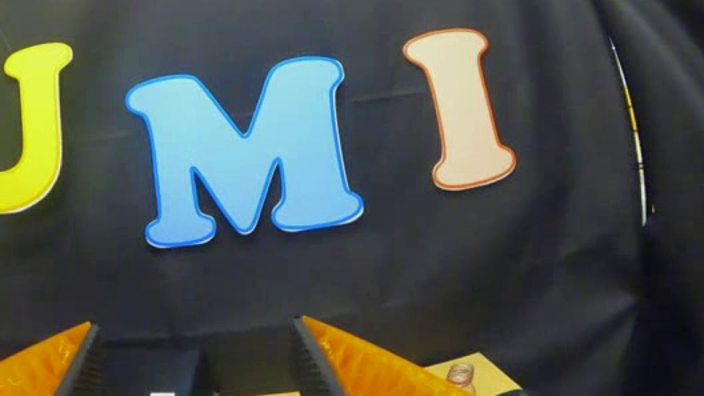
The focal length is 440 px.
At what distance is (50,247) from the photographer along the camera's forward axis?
0.54 meters

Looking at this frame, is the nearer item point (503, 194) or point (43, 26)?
point (43, 26)

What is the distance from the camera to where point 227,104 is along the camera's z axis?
0.57 meters

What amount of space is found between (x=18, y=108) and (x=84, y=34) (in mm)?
176

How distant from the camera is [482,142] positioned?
675 mm

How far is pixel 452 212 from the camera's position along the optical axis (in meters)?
0.68

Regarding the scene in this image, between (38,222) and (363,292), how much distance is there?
0.53 m

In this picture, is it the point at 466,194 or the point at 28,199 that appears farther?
the point at 466,194

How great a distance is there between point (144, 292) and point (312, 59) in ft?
1.58

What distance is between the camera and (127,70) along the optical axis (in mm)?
529

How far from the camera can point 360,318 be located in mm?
682

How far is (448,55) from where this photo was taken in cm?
64.6

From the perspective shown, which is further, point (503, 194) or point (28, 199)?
point (503, 194)

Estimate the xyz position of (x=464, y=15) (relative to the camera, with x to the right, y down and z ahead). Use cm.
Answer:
(21.8, -32.8, 65.0)

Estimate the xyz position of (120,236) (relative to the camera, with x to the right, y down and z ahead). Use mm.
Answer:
(-340, 74, 568)

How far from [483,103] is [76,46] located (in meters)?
0.66

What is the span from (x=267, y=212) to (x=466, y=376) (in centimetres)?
38.2

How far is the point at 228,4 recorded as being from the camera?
556 millimetres

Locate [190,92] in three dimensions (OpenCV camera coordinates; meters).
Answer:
(-0.226, -0.171, 0.557)

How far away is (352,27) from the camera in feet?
1.99

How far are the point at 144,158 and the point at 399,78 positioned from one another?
410 mm
